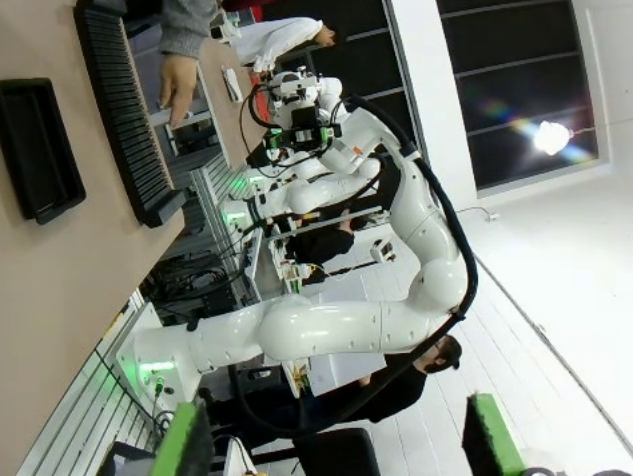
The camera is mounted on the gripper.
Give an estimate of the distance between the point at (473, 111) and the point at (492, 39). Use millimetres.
~830 millimetres.

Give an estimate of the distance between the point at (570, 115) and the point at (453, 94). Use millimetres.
~1430 millimetres.

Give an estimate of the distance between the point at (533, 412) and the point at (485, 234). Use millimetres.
~2347 millimetres.

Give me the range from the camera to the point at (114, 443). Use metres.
~0.785 metres.

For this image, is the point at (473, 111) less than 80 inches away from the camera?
No.

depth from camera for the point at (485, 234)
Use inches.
~177.2 inches.

